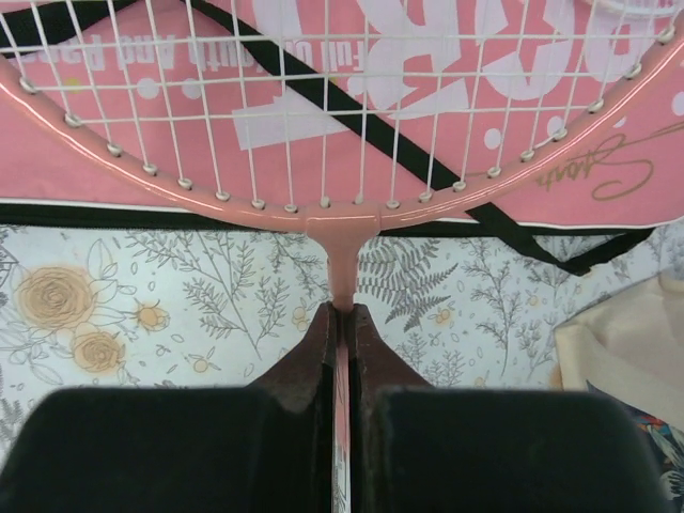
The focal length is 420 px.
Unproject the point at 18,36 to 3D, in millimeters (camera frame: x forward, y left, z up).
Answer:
(211, 166, 114)

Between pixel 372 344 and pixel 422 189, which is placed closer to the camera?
pixel 372 344

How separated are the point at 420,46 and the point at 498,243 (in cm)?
16.9

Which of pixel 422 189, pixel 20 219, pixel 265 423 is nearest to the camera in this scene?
pixel 265 423

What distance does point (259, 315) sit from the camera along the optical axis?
29.8 cm

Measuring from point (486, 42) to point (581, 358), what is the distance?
0.952 ft

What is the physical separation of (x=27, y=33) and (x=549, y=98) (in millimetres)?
350

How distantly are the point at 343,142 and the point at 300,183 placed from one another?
0.040 m

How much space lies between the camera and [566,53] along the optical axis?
1.086ft

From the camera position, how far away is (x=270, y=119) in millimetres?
265

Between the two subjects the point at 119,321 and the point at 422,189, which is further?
the point at 422,189

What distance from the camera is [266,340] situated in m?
0.303

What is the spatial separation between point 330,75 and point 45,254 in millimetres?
206

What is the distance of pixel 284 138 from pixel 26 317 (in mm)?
192

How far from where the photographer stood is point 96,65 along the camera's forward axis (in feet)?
0.748

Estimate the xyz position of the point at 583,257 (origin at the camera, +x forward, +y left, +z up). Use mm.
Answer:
(383, -218, 4)

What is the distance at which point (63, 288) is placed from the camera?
25.3cm

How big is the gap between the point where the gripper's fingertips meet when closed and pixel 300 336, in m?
0.168

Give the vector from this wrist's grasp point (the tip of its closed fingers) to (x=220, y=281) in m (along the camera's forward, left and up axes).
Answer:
(0.135, 0.084, 0.005)

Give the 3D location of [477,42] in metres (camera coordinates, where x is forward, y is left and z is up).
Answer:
(0.303, -0.096, 0.160)

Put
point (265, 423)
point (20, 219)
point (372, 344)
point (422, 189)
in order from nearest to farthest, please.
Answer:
point (265, 423) < point (372, 344) < point (20, 219) < point (422, 189)

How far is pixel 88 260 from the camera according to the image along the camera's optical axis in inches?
10.05

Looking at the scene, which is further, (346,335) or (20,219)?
(20,219)

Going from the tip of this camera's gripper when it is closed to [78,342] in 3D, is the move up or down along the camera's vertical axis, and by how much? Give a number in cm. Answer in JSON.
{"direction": "down", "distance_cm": 3.2}

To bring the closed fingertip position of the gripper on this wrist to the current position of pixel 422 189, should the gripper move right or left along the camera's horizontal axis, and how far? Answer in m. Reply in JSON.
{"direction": "right", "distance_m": 0.058}

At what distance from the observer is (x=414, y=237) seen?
0.328 metres

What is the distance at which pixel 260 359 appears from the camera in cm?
30.3
